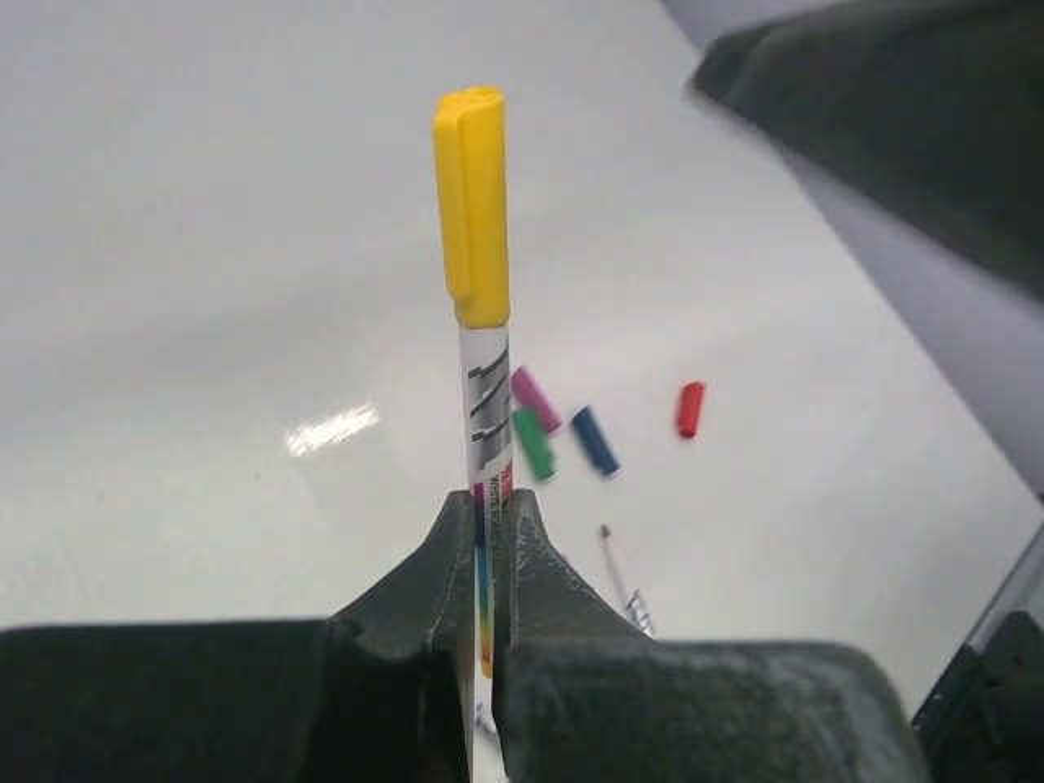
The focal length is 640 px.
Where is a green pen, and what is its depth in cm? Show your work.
Pixel: (527, 423)
Endpoints: (521, 410), (548, 478)
Size in the image = √((548 - 521)² + (478 - 410)²) = 73 px
Physical size ≈ 4.1 cm
Depth = focal length · physical size / size in the image = 640 · 4.1 / 73 = 35.9 cm
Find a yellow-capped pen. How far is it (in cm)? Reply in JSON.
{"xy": [468, 118], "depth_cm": 10.0}
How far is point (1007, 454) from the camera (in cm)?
61.8
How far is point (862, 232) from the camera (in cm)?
65.0
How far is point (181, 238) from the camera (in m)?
0.33
